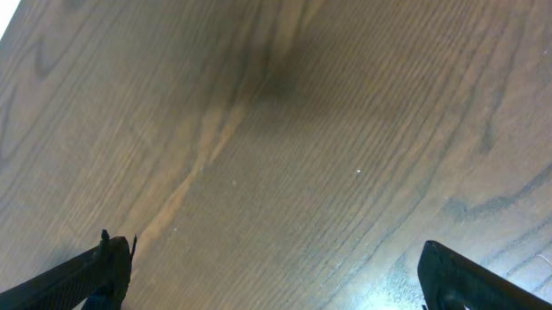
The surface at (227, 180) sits 27.9 cm from the camera.
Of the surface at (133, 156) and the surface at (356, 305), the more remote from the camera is the surface at (133, 156).
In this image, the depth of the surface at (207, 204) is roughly 28.4 cm.
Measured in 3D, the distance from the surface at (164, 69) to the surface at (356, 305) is 29.0 cm.
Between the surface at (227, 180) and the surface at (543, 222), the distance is 24.9 cm.
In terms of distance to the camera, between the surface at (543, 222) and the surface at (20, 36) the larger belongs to the surface at (20, 36).
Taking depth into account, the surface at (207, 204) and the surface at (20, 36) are 34.0 cm apart.
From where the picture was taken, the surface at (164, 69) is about 30.3 cm away.
